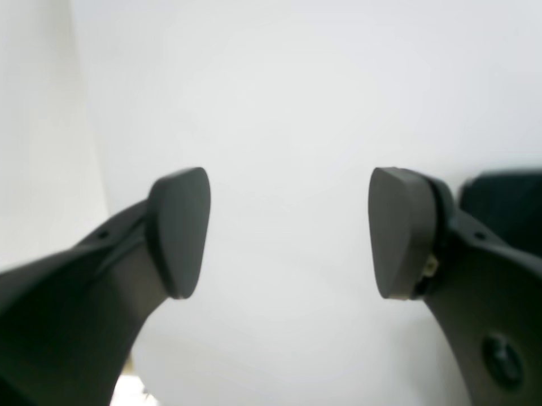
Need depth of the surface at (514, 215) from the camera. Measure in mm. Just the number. 159
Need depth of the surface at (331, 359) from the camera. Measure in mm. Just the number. 232
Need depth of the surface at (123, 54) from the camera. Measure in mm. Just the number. 288
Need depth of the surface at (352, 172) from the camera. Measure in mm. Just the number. 210
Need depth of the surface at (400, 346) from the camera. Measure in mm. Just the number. 208
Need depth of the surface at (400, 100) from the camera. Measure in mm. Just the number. 191
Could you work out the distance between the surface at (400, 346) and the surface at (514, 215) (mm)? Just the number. 116
